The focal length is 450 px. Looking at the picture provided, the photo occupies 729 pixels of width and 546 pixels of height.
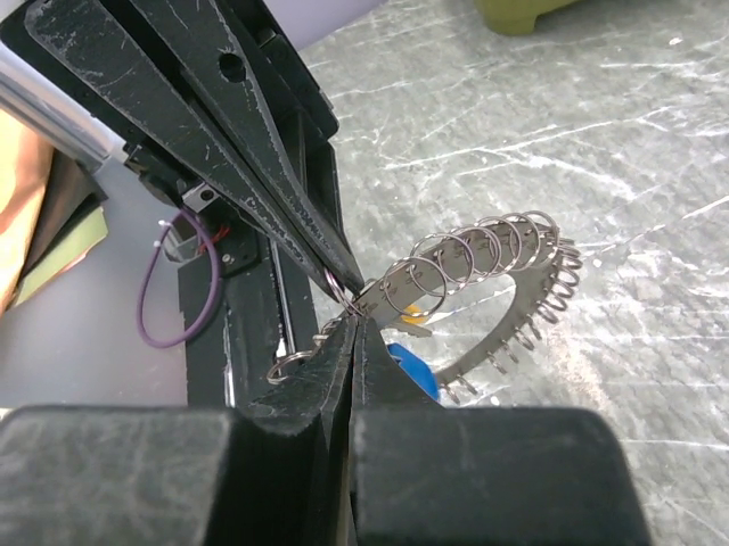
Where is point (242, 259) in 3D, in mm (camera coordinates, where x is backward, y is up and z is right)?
(-514, 12, -150)

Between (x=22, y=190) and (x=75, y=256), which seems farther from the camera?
(x=22, y=190)

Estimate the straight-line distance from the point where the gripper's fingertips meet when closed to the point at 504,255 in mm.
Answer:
58

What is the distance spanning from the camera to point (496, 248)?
0.156 metres

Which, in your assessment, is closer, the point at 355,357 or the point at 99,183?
the point at 355,357

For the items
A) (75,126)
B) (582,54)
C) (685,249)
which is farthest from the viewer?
(75,126)

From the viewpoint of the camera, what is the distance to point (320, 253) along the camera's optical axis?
14.8cm

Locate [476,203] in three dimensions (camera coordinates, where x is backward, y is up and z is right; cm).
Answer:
(-44.1, 6.7, 10.2)

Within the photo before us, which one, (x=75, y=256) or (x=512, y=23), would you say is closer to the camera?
(x=512, y=23)

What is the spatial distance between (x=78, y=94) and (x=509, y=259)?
15.6 centimetres

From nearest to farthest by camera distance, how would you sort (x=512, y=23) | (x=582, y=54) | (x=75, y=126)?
(x=582, y=54) < (x=512, y=23) < (x=75, y=126)

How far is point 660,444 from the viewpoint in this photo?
299 millimetres

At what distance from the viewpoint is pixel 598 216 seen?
0.387 meters

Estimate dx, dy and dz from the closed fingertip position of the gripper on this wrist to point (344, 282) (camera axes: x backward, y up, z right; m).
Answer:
(-0.004, 0.014, -0.004)

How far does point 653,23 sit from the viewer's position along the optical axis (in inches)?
18.06

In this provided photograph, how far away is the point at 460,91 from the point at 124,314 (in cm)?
49.1

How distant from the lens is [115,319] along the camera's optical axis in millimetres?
559

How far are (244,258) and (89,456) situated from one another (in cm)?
49.8

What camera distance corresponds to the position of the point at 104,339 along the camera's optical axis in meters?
0.549

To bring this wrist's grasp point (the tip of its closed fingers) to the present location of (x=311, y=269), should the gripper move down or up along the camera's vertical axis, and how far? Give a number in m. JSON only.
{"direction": "up", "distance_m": 0.019}

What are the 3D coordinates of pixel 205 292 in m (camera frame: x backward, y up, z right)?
(-0.516, -0.026, -0.193)

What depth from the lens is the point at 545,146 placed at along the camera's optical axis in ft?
1.444

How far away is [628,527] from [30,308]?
79.5 cm

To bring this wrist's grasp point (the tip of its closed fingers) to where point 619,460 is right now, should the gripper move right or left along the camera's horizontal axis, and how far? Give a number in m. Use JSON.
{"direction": "right", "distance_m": 0.023}

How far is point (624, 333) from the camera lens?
0.337 meters

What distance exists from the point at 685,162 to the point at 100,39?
43.0cm

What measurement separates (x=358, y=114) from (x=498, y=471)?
577 millimetres
